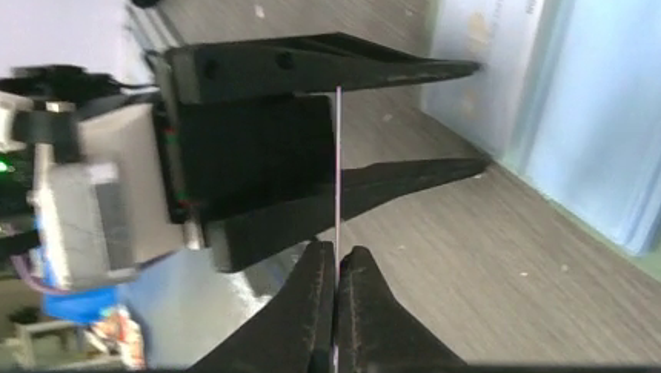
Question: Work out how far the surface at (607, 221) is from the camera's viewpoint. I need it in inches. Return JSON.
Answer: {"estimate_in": 9.0}

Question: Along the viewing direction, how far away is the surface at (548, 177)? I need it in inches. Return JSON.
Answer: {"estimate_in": 10.0}

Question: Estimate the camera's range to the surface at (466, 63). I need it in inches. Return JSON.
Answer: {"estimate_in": 10.8}

